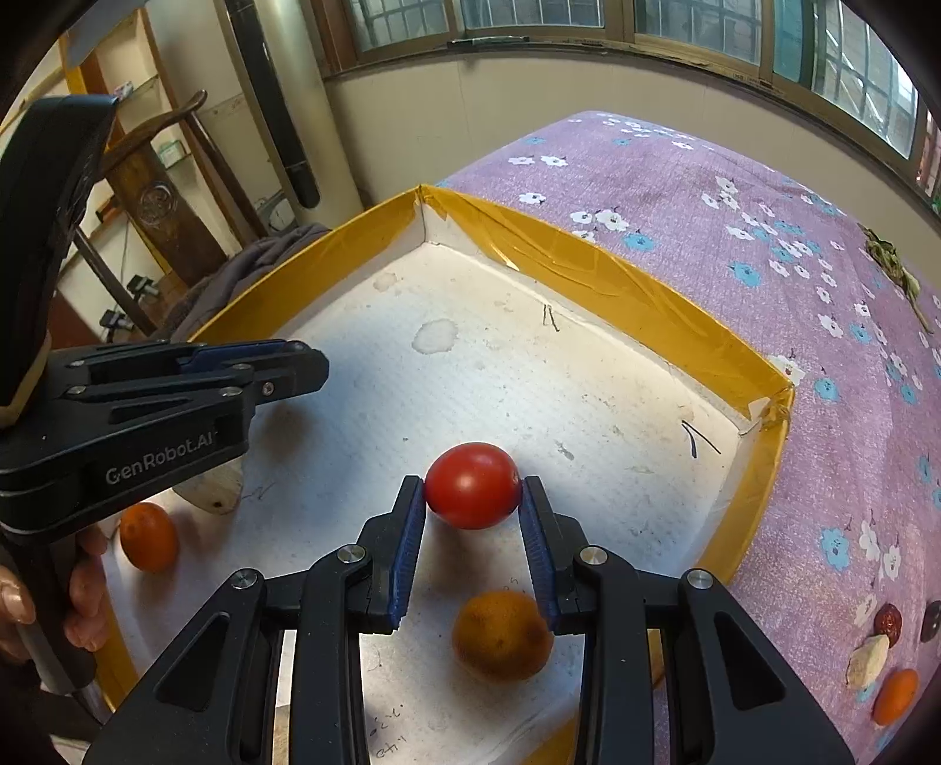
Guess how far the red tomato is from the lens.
That's 105 millimetres.

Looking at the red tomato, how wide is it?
Just about 31 millimetres.

